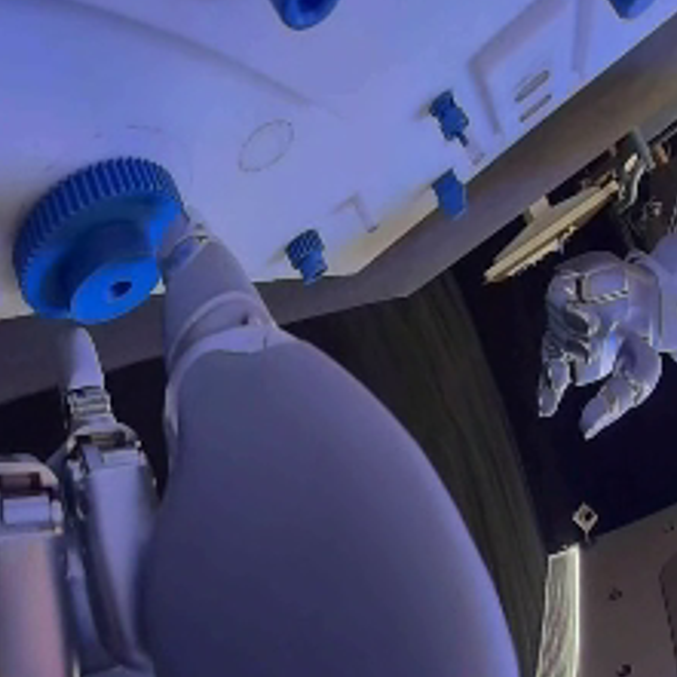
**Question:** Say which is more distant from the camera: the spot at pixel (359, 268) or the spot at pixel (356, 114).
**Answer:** The spot at pixel (359, 268).

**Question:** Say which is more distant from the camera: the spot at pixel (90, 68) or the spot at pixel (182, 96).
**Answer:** The spot at pixel (182, 96).

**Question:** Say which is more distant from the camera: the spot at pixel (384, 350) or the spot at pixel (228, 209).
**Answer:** The spot at pixel (384, 350).

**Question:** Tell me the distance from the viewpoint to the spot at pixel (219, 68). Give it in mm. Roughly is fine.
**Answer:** ~107 mm.

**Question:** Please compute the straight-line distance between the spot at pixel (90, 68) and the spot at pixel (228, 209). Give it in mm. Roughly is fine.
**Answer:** ~97 mm.

